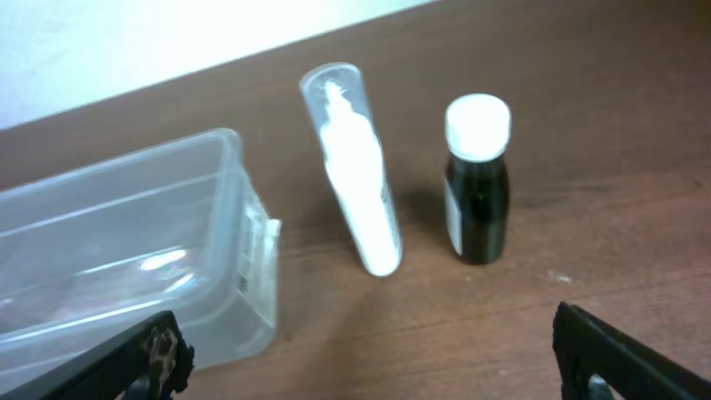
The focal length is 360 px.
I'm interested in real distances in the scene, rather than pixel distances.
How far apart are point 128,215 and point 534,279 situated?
30.9 centimetres

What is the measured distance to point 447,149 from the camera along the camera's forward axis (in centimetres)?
33.0

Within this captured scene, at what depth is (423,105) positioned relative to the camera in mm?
383

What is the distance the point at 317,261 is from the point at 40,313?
25.6cm

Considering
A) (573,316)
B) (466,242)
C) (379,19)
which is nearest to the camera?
(573,316)

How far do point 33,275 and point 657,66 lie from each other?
24.13 inches

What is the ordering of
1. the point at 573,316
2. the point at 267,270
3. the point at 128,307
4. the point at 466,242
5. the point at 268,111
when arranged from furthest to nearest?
the point at 268,111 > the point at 267,270 > the point at 466,242 > the point at 128,307 > the point at 573,316

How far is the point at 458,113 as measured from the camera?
0.185m

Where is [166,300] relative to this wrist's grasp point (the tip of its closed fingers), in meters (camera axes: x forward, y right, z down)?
(0.071, -0.086, 0.012)

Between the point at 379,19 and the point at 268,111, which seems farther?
the point at 379,19

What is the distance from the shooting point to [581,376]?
0.272 ft

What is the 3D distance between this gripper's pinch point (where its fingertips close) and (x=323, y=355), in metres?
0.154

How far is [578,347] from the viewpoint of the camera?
8.3 centimetres

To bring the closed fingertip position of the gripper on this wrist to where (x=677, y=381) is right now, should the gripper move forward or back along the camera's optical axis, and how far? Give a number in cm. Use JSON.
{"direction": "back", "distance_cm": 3.4}

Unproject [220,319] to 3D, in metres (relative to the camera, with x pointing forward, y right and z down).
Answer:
(0.197, -0.072, 0.066)

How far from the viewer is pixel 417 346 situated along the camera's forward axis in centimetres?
22.2

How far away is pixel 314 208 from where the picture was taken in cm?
32.1

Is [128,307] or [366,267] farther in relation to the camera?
[366,267]

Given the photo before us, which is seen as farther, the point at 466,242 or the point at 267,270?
the point at 267,270

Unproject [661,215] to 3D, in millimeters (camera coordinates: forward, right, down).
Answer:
(239, 207, 11)

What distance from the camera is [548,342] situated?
20.5cm

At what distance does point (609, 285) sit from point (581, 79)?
0.225 m

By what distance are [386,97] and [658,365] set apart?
0.375 m

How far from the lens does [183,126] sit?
482 millimetres

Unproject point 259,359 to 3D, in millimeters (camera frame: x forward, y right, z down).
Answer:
(241, -62, 108)

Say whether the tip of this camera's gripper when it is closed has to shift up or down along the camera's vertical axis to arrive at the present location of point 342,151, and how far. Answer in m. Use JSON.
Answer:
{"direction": "up", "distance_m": 0.059}

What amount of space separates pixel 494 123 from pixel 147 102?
56.1cm
